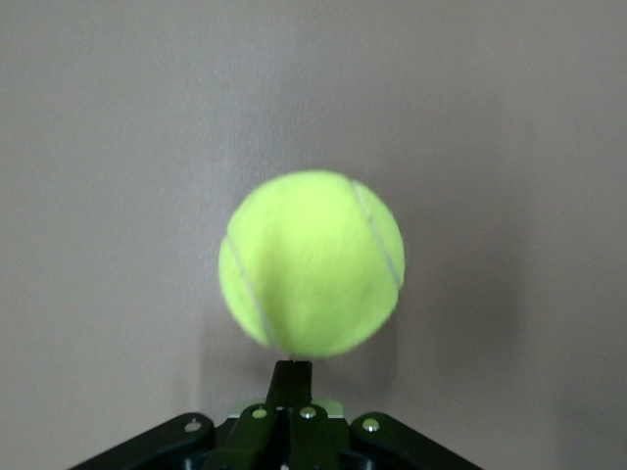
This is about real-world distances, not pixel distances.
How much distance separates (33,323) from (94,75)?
10.8 centimetres

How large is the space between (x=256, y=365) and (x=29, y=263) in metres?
0.106

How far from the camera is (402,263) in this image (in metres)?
0.143

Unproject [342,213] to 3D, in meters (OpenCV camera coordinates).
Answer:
(0.009, -0.009, 0.138)

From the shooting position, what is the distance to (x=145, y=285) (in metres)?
0.160

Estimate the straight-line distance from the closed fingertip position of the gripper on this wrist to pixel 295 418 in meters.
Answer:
0.050

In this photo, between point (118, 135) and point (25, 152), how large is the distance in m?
0.040

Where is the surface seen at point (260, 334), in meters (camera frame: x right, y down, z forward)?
(-0.021, 0.035, 0.139)

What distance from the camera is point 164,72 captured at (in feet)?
0.514

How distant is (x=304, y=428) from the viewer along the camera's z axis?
109mm

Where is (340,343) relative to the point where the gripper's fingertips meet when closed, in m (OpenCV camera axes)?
(0.019, -0.024, -0.024)

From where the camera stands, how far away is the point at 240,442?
3.91 inches

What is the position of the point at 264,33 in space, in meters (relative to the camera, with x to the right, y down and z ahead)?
(-0.022, -0.085, 0.156)

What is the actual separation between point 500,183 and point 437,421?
0.344ft

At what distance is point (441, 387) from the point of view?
162mm

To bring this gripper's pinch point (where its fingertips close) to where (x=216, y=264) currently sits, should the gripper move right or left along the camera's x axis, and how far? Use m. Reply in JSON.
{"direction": "left", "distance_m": 0.032}

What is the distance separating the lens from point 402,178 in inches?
6.23

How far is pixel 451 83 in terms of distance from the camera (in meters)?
0.157

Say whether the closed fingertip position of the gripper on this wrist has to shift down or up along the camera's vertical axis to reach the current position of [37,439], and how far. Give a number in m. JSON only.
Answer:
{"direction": "down", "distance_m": 0.024}

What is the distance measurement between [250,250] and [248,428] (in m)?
0.058

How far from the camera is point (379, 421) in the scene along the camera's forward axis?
0.109 meters

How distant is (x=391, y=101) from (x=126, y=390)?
0.167 meters
